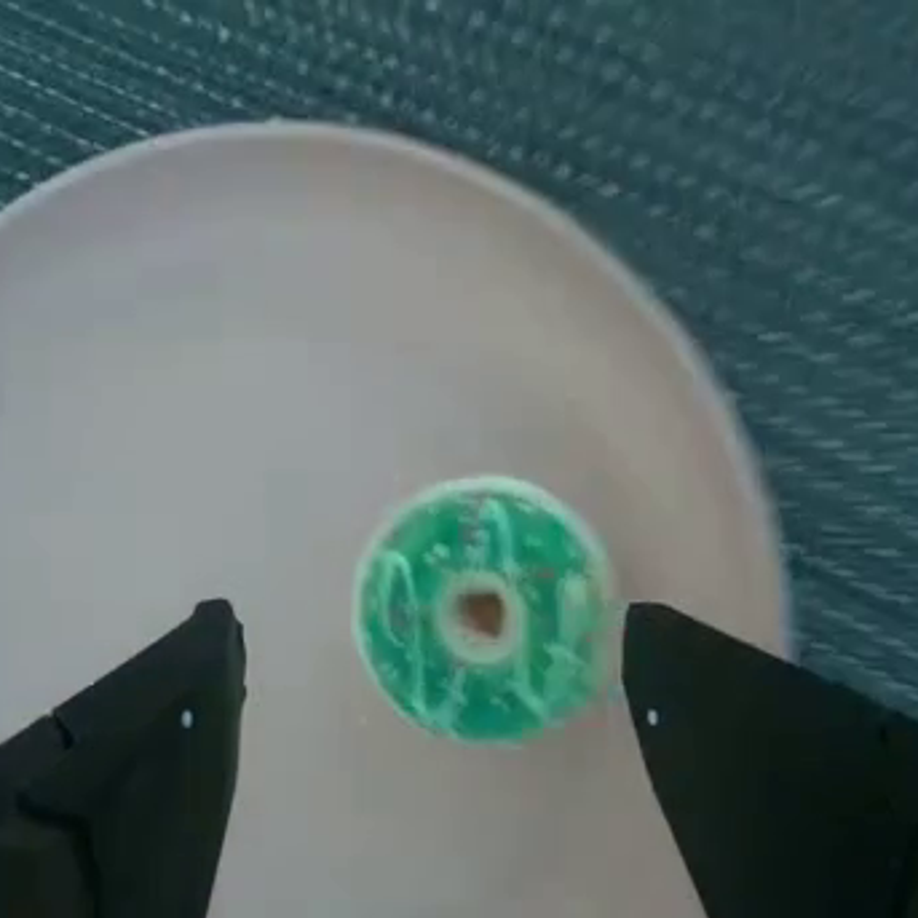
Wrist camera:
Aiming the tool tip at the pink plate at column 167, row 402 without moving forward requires 52 mm left and 6 mm up.
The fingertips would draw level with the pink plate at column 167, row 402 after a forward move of 90 mm.
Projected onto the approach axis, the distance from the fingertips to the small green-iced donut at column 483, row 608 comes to 48 mm.
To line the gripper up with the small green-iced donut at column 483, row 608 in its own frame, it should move 14 mm right and 22 mm down.
